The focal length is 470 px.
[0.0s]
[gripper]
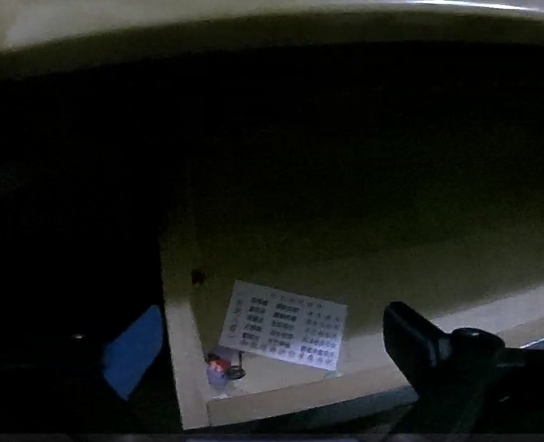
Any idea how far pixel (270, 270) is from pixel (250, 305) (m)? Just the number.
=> 0.032
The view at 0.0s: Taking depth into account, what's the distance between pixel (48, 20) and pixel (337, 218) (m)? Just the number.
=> 0.298
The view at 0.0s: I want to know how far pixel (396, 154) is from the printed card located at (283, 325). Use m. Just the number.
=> 0.190
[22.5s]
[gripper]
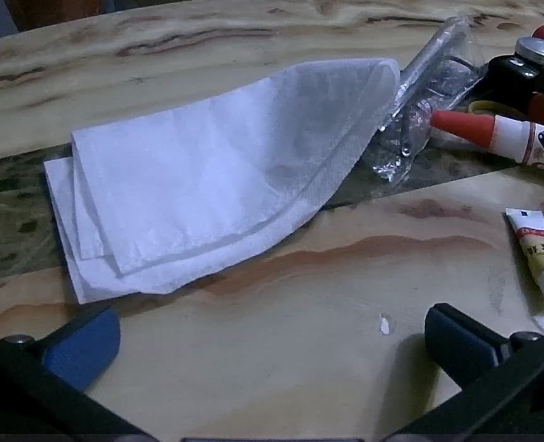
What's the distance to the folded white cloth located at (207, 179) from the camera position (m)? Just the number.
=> 0.209
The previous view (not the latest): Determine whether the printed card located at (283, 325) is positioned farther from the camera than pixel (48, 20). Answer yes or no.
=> Yes
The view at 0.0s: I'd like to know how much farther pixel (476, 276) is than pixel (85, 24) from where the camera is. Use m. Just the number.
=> 0.253
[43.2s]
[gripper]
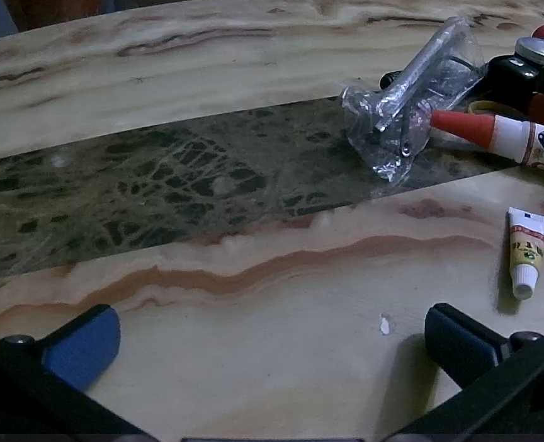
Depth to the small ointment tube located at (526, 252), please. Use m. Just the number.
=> 0.170
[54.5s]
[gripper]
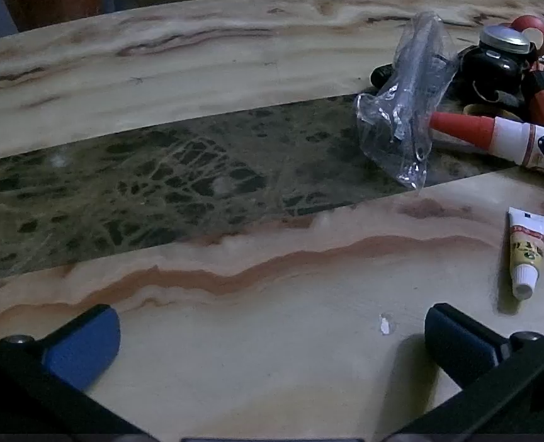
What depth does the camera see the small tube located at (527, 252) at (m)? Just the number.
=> 0.170
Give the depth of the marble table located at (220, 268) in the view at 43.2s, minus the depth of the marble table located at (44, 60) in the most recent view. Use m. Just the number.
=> -0.182
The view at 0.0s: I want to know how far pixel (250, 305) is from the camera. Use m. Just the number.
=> 0.351
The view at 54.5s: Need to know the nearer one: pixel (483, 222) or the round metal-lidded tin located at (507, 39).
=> pixel (483, 222)
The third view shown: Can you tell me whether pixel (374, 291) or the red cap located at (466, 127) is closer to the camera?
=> pixel (374, 291)
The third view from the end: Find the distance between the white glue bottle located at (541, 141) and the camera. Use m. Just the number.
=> 0.216
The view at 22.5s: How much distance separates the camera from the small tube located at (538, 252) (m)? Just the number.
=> 0.173
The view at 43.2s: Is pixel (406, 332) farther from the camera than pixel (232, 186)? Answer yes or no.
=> No
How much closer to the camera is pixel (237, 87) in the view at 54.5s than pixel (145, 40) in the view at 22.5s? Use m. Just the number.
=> 0.077
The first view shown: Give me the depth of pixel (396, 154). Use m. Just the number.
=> 0.419
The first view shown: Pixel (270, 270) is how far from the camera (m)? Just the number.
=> 0.364
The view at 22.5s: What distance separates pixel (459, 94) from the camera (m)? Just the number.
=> 0.271
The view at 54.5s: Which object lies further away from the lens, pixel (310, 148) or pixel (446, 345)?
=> pixel (310, 148)
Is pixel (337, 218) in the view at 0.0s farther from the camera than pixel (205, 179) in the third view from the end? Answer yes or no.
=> Yes
